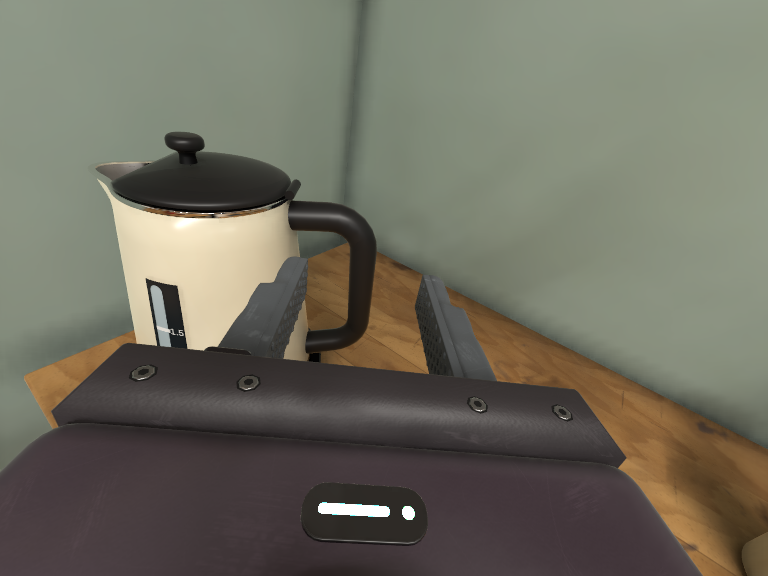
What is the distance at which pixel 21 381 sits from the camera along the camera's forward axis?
13.73 inches

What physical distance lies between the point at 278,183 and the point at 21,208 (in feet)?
0.839

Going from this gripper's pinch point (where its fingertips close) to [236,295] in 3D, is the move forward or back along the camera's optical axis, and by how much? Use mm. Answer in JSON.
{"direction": "forward", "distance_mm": 67}

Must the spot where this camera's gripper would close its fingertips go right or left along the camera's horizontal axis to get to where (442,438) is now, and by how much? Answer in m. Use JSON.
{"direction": "right", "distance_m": 0.022}

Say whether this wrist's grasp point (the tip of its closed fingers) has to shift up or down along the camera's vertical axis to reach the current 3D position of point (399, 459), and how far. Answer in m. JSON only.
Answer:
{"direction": "down", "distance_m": 0.033}

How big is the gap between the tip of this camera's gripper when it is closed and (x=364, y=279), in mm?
120

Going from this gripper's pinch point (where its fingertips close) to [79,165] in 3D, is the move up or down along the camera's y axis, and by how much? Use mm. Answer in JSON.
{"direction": "up", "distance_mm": 116}

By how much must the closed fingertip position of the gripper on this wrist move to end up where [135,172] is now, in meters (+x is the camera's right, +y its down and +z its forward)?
(-0.152, -0.073, 0.045)

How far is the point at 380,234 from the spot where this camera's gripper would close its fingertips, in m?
0.473

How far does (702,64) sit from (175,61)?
0.525 meters

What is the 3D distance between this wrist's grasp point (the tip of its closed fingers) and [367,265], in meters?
0.114

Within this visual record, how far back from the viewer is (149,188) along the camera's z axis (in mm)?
194

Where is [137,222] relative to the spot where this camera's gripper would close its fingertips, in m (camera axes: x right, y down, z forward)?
(-0.143, -0.038, 0.035)

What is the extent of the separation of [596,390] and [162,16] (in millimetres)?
646

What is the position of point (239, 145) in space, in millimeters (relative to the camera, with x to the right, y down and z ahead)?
(-192, -190, 425)

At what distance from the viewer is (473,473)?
57 mm

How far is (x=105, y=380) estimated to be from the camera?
2.44 inches

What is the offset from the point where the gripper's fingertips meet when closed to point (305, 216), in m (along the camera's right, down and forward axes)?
(-0.051, -0.053, 0.084)

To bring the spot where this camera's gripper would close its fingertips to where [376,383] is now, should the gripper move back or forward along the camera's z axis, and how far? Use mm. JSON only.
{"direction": "back", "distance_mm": 90}

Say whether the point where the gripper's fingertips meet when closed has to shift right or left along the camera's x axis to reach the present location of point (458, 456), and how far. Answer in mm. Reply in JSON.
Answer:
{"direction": "right", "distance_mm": 24}
